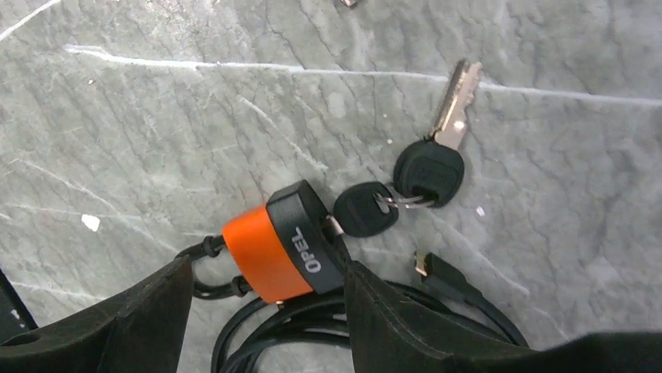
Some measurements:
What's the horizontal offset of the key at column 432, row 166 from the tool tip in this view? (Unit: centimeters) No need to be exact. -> 6 cm to the right.
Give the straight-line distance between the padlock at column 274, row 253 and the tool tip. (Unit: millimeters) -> The fingertips are 16 mm from the padlock at column 274, row 253.
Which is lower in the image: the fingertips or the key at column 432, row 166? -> In the image, the fingertips appear lower than the key at column 432, row 166.
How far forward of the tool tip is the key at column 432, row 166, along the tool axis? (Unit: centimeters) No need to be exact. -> 3 cm from the fingertips.
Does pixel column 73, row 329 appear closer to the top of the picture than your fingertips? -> No.
